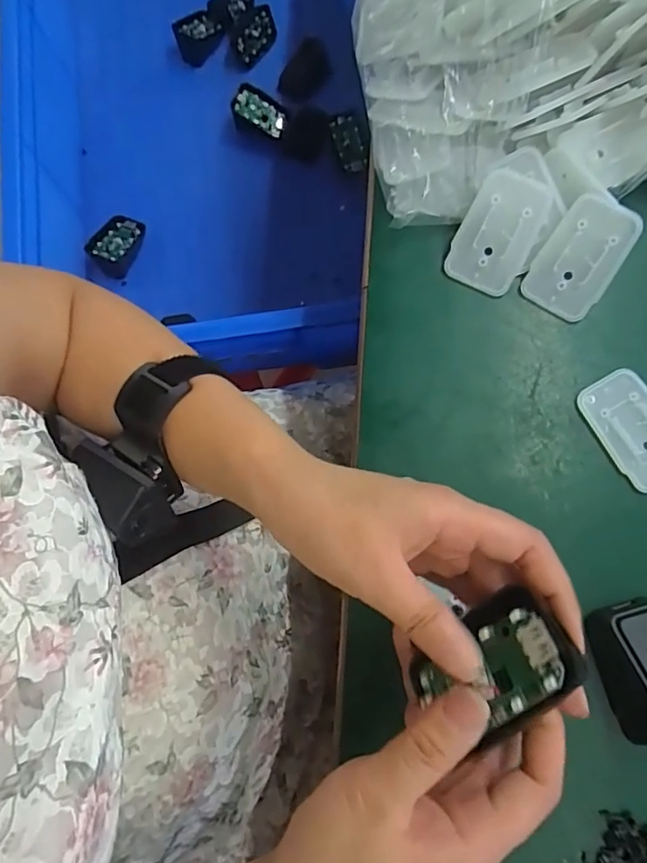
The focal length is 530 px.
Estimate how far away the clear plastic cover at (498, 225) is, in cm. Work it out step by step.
Endpoints: (527, 176), (470, 288)
Physical span ≈ 7.8 cm
Span in pixels = √((527 − 470)² + (288 − 176)²) = 126 px
Depth = focal length × physical span ÷ span in pixels = 530 × 7.8 ÷ 126 = 32.8 cm
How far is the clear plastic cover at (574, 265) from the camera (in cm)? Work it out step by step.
Endpoints: (617, 202), (545, 310)
Physical span ≈ 7.9 cm
Span in pixels = √((617 − 545)² + (310 − 202)²) = 130 px
Depth = focal length × physical span ÷ span in pixels = 530 × 7.9 ÷ 130 = 32.2 cm
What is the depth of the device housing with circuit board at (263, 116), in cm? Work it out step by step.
Endpoints: (231, 101), (288, 124)
Physical span ≈ 7.5 cm
Span in pixels = √((288 − 231)² + (124 − 101)²) = 61 px
Depth = focal length × physical span ÷ span in pixels = 530 × 7.5 ÷ 61 = 65.2 cm
